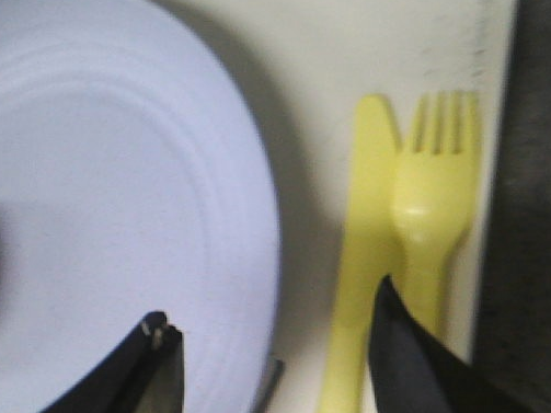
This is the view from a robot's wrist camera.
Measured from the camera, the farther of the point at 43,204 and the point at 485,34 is the point at 43,204.
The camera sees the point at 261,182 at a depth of 186 millimetres.
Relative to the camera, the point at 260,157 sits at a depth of 183 millimetres.
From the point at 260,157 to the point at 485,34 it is 85 millimetres.
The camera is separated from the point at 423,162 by 178 millimetres.
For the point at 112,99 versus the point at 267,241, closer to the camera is the point at 267,241.
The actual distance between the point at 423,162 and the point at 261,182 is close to 54 millimetres.
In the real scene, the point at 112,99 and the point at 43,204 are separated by 55 millimetres, point to point.
